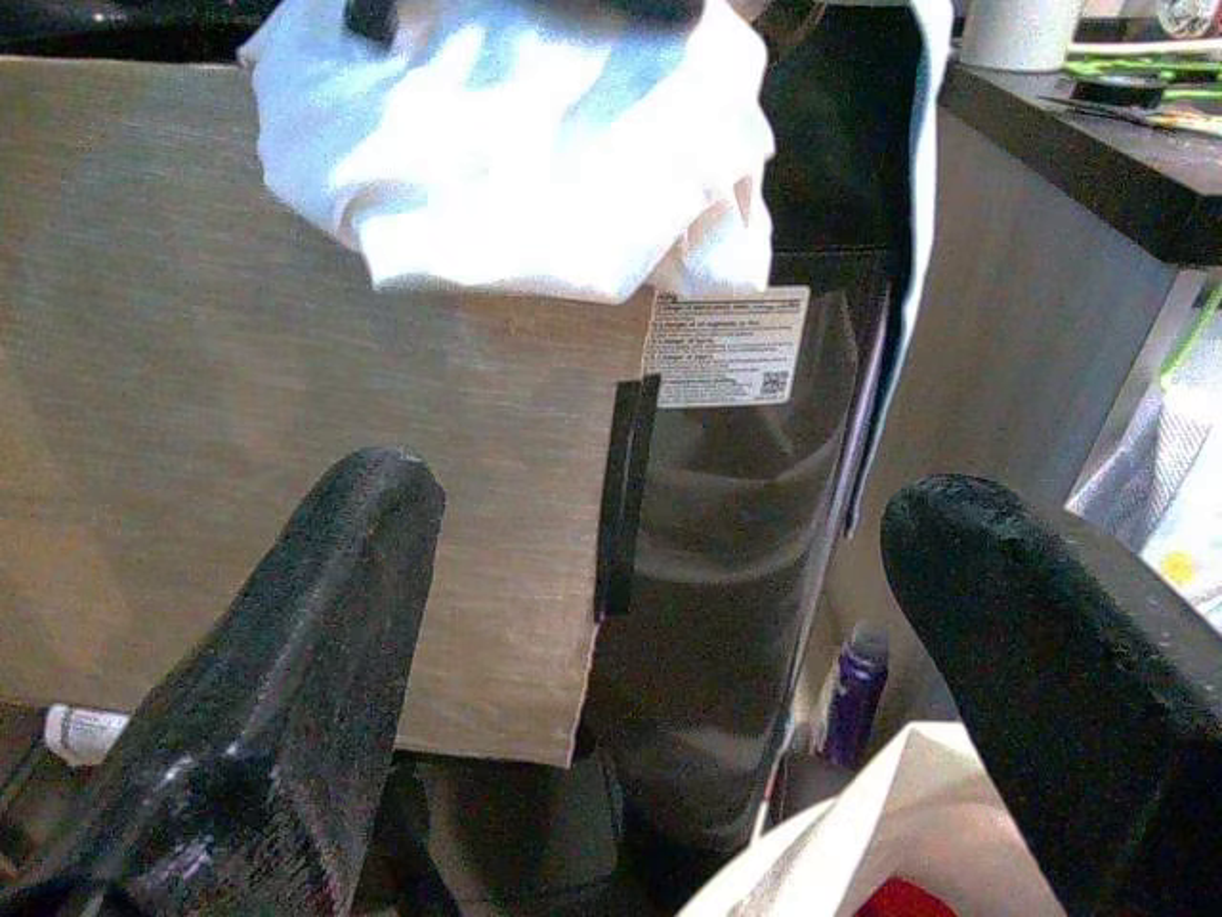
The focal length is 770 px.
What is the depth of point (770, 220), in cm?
27.6
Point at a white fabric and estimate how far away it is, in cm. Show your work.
Pixel: (537, 148)
Opposite edges: (260, 150), (772, 150)
Apparent size = 772 - 260 = 512 px
Physical size ~ 15.1 cm
Distance from the camera = focal length * physical size / apparent size = 770 * 15.1 / 512 = 22.7 cm
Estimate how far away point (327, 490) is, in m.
0.09
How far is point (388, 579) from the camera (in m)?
0.08
